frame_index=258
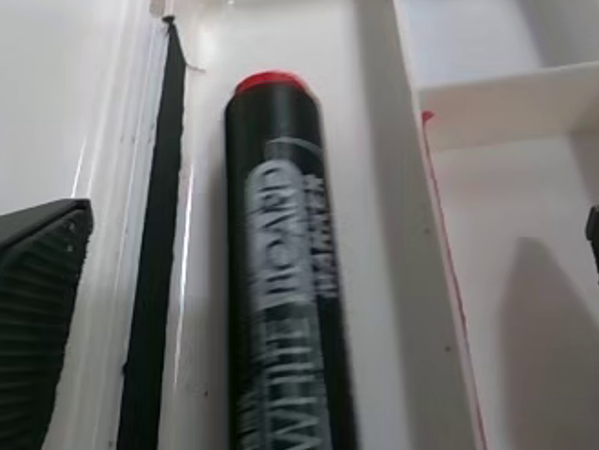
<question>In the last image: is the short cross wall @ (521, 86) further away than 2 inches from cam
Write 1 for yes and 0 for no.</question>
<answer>1</answer>
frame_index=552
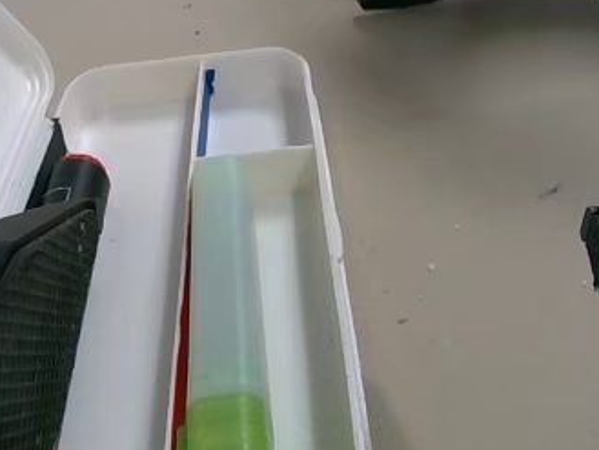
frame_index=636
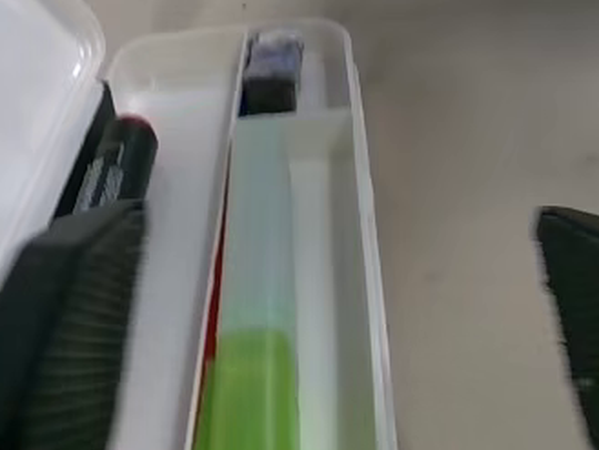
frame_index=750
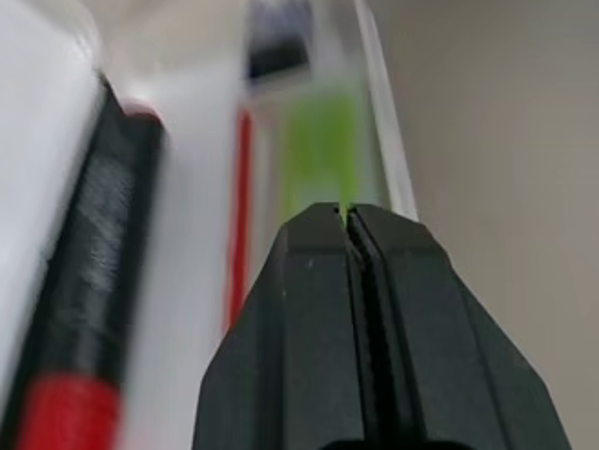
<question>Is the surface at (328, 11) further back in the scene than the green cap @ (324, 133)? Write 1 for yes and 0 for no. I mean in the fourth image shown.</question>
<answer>1</answer>
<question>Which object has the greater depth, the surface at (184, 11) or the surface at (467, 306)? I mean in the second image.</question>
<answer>The surface at (184, 11), by depth.</answer>
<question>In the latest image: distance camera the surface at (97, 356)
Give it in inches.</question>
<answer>The depth is 5.9 inches.</answer>
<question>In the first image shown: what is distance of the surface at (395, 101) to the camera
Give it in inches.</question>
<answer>About 5.7 inches.</answer>
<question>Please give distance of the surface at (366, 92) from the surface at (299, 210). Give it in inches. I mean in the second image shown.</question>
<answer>It's about 2.6 inches.</answer>
